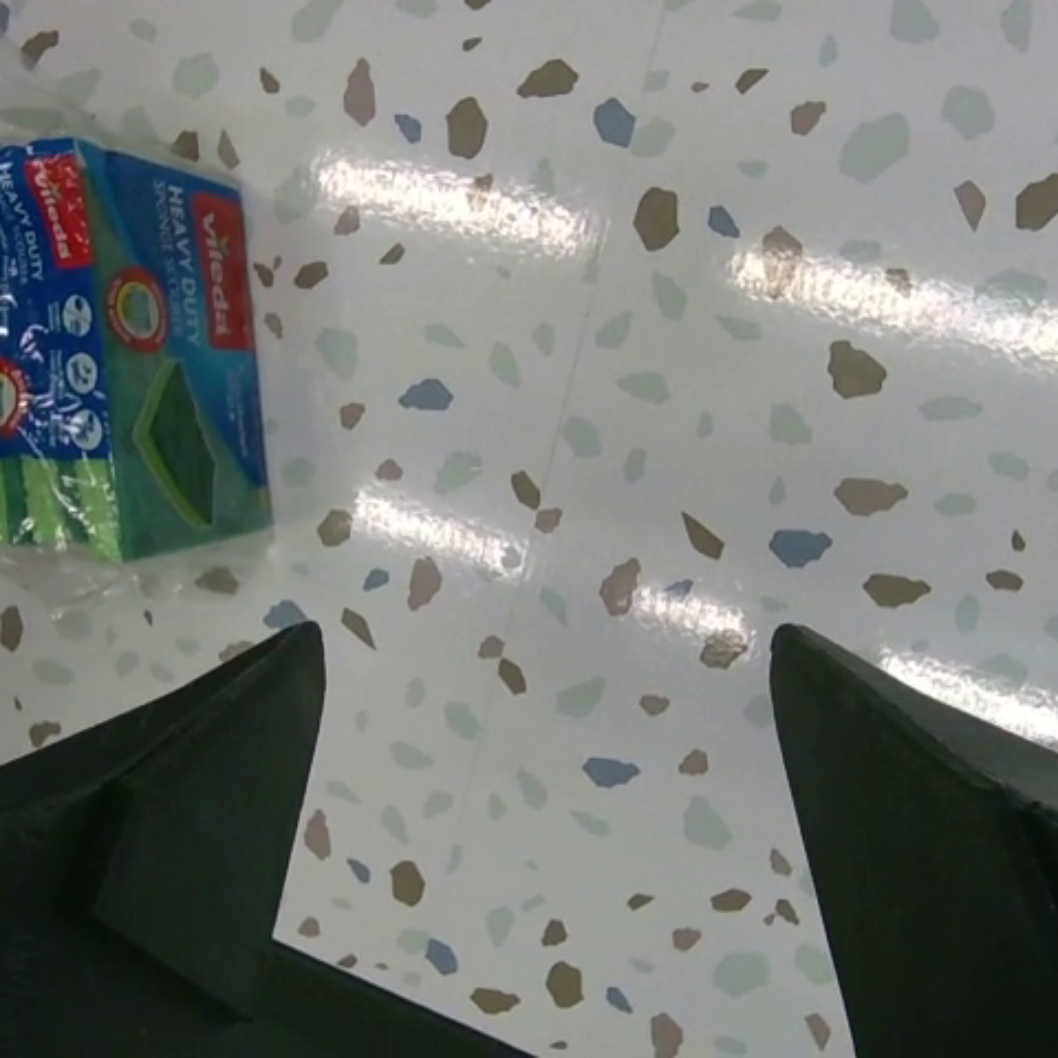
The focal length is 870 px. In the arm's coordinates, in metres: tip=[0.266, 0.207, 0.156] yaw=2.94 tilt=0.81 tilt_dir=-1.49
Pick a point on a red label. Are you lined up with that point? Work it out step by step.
Red label: at (54, 177)
Spot straight below the gripper: (672, 552)
Offset right in the image: about -0.161 m
Offset up in the image: about 0.110 m
Image right, in the arm's axes = (cos(yaw), sin(yaw)) = (cos(2.94), sin(2.94)) = (-0.980, 0.200)
Image up, in the arm's axes = (-sin(yaw), cos(yaw)) = (-0.200, -0.980)
Move = offset right * image right + offset up * image up = -0.161 * (-0.980, 0.200) + 0.110 * (-0.200, -0.980) = (0.136, -0.140) m
Target = tip + move = (0.266, 0.207) + (0.136, -0.140) = (0.402, 0.067) m
Length of the move = sqrt(0.136^2 + (-0.140)^2) = 0.195 m
Lined up (within 0.02 m)? 0.195 >= 0.02, so no
